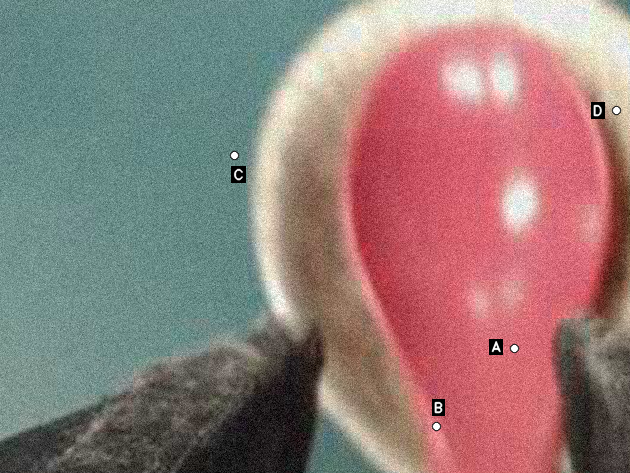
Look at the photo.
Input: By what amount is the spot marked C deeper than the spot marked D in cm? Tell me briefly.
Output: Roughly 4.1 centimetres.
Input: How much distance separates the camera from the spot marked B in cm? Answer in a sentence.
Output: It's about 19.4 centimetres away.
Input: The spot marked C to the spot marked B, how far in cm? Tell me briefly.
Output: Straight line: 7.7 centimetres.
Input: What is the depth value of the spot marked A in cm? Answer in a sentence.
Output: Its depth is about 20.1 centimetres.
